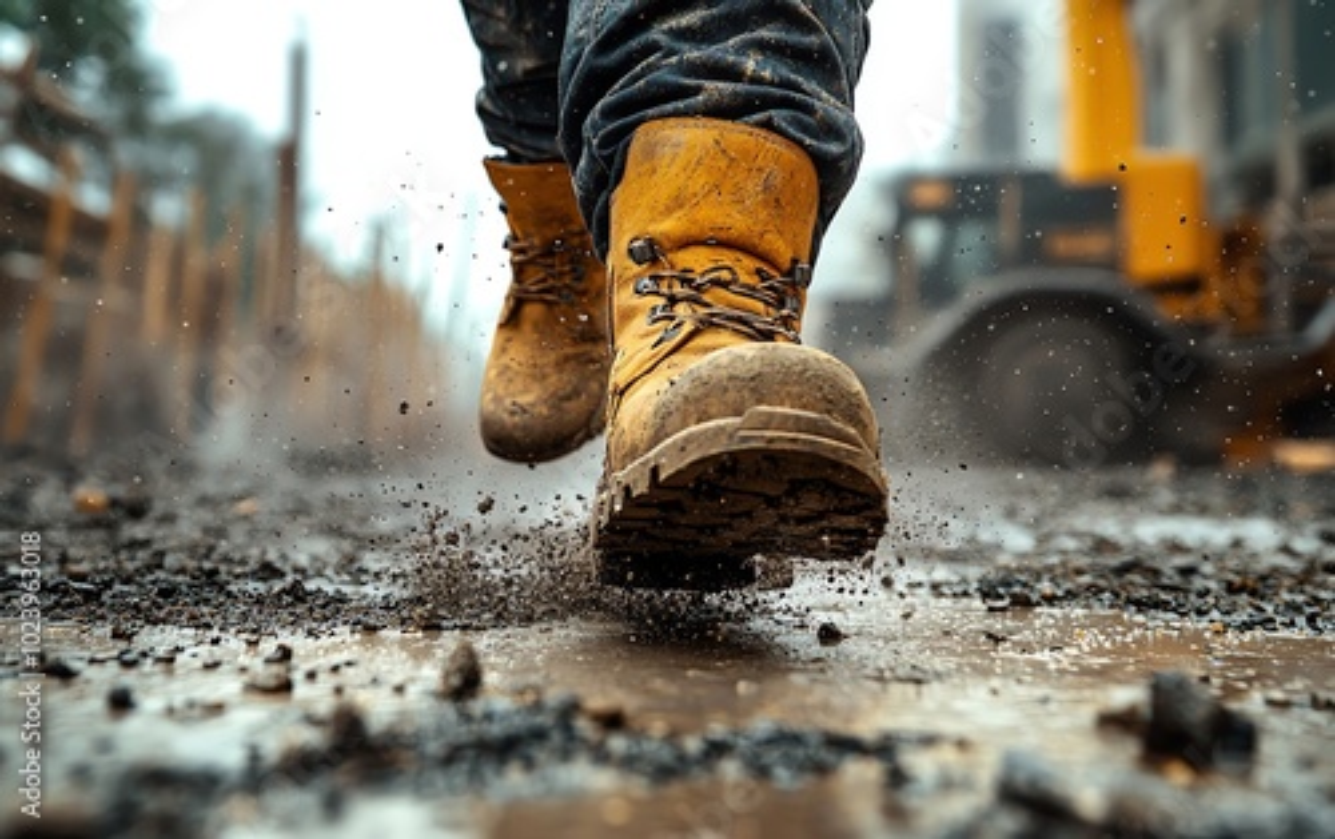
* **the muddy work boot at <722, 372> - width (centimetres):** 10.1
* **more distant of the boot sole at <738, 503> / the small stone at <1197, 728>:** boot sole
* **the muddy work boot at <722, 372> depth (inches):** 29.8
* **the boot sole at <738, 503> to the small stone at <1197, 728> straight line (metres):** 0.217
